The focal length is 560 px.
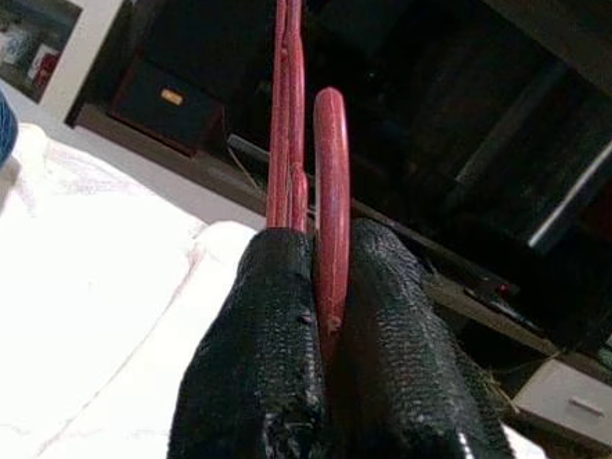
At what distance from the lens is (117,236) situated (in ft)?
1.380

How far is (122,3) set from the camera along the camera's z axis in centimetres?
114.0

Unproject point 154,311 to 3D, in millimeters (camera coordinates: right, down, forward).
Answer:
(-102, 55, 372)

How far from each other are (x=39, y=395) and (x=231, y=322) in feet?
0.790

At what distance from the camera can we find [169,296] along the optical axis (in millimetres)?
396

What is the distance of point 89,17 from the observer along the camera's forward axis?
1124 millimetres

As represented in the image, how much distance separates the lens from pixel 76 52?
114.5 centimetres

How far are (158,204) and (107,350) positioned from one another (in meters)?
0.235

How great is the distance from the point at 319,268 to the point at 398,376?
2.0cm

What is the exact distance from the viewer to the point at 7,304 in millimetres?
302

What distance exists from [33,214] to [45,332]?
0.117 m

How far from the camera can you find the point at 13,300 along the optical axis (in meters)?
0.308

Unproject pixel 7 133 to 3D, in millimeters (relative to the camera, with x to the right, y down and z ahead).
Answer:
(-225, -72, 397)

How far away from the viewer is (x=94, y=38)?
114.2 cm

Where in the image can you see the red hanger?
[292, 71]
